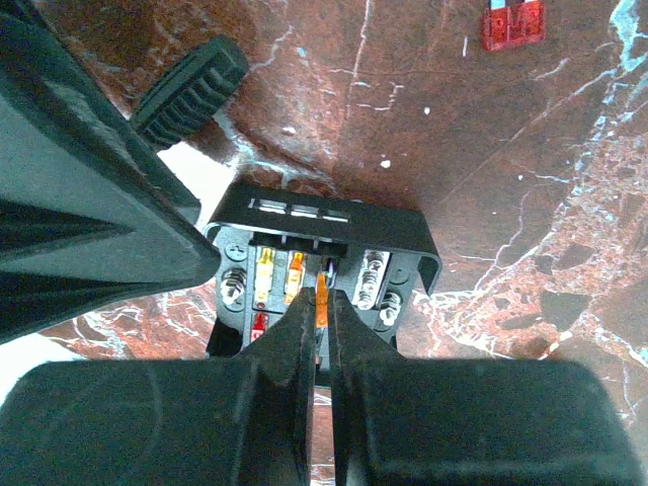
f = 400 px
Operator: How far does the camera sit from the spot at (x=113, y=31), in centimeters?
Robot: 13.4 centimeters.
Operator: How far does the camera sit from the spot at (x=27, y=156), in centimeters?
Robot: 7.3 centimeters.
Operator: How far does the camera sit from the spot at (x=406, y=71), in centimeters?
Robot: 13.8 centimeters.
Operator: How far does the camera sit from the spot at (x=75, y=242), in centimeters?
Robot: 8.9 centimeters.
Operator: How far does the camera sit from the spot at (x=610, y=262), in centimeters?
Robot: 18.1 centimeters.
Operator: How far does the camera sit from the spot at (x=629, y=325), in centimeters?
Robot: 20.2 centimeters.
